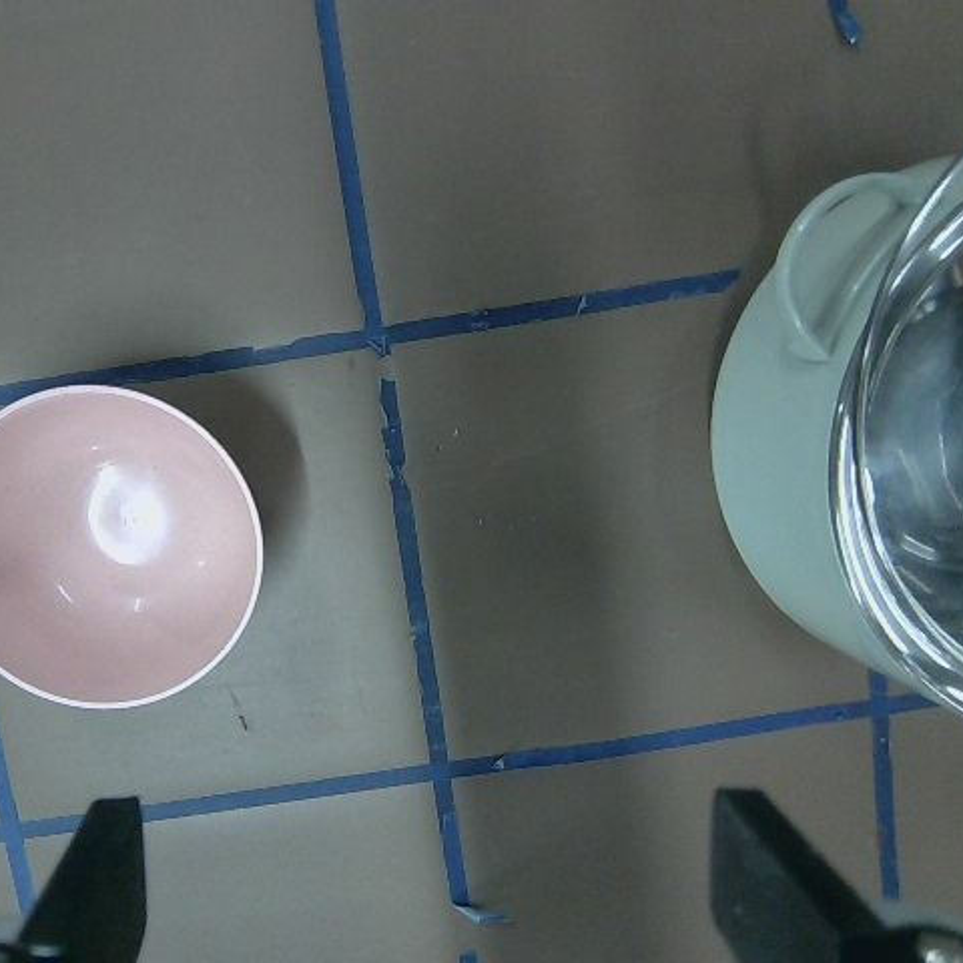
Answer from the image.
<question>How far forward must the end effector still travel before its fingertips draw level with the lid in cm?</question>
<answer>28.6 centimetres.</answer>
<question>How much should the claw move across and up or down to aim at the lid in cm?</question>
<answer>Right 24.9 centimetres; up 6.5 centimetres.</answer>
